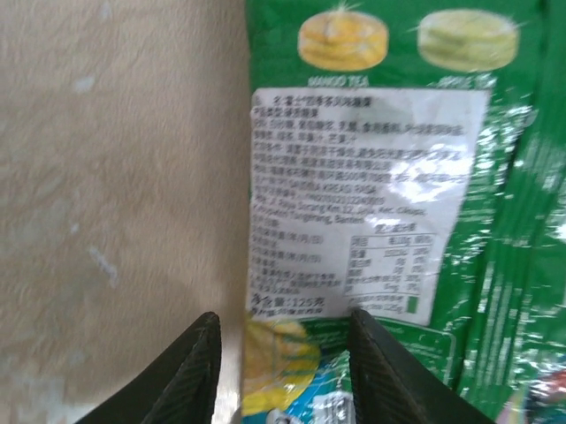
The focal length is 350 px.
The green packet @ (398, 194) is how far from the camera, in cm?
Approximately 8.4 cm.
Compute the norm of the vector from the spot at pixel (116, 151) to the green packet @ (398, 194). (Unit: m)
Approximately 0.072 m.
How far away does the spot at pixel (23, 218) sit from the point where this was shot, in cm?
Approximately 8.4 cm.
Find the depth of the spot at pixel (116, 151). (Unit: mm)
Approximately 89 mm.
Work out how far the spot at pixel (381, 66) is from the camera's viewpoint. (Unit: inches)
Approximately 3.1 in.
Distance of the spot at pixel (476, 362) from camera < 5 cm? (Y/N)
N.
